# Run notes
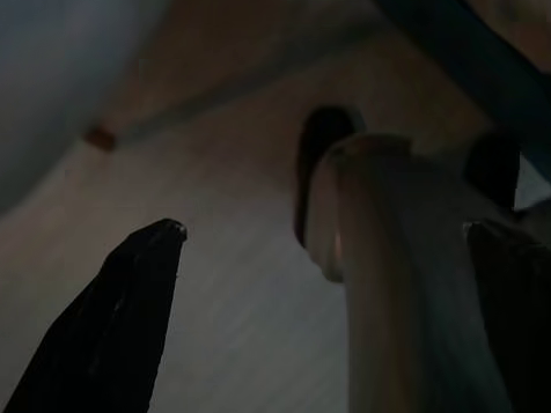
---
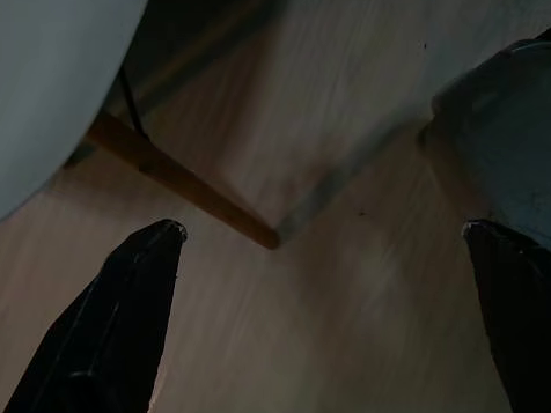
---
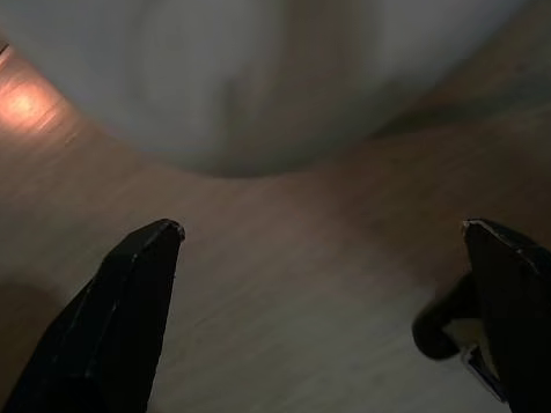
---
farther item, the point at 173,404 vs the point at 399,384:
The point at 173,404
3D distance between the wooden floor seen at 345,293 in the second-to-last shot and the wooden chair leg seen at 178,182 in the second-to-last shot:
22 centimeters
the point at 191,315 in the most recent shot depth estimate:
75 centimeters
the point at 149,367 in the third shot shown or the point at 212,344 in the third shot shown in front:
The point at 149,367 in the third shot shown
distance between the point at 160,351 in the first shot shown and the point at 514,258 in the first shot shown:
7 centimeters
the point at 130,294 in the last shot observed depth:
8 centimeters
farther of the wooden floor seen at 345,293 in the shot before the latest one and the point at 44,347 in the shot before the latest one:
The wooden floor seen at 345,293 in the shot before the latest one
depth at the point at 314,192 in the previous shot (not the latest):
55 centimeters
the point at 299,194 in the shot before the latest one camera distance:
56 centimeters
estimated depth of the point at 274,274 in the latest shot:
69 centimeters
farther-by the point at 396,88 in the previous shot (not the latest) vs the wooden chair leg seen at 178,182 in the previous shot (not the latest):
9 centimeters
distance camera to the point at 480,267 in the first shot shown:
10 centimeters
